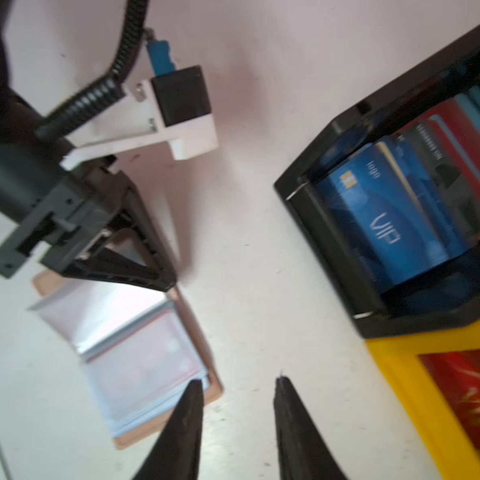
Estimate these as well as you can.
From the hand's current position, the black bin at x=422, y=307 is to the right.
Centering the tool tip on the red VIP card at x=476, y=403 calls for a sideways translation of 167 millimeters right.
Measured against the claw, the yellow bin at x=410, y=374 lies right.
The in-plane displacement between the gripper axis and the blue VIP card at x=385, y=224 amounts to 108 millimeters right and 10 millimeters up.
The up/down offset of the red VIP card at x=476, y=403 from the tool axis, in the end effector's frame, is 91 millimeters down.
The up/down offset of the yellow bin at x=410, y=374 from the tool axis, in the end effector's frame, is 57 millimeters down.
